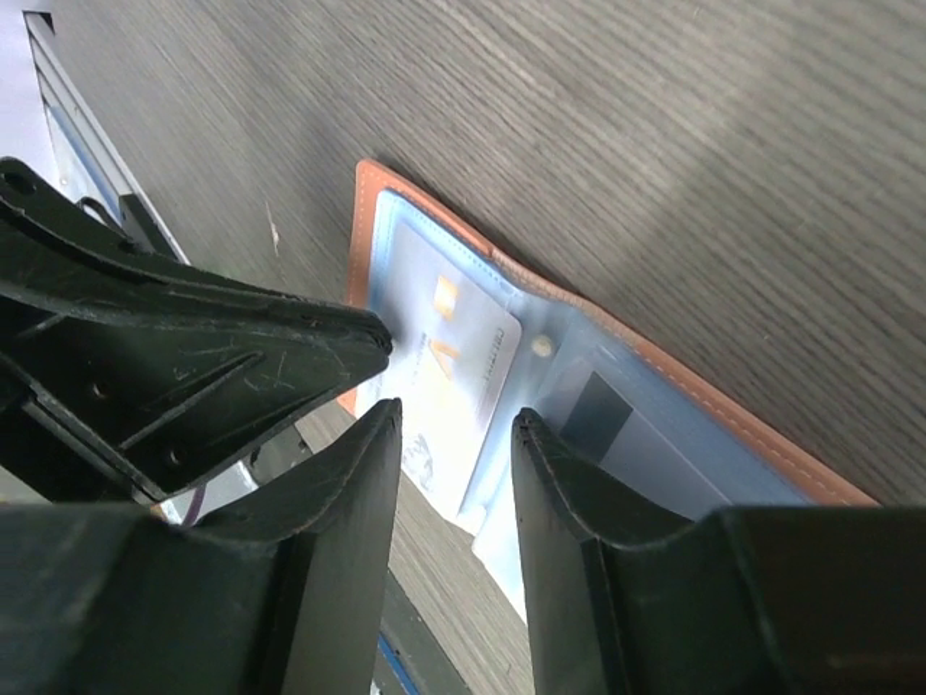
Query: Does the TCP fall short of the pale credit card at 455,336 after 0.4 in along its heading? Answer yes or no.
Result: yes
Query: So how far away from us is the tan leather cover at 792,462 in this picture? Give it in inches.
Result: around 4.2 in
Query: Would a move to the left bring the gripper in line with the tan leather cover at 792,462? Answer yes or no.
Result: no
